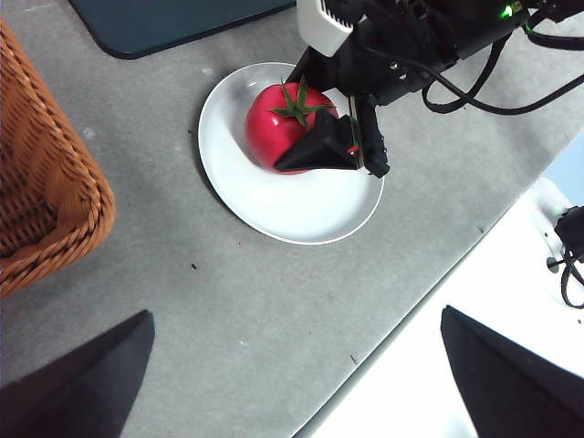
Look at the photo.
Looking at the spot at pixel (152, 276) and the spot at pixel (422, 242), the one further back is the spot at pixel (422, 242).
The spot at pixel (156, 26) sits 39 centimeters from the camera.
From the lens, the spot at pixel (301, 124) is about 34 centimeters away.
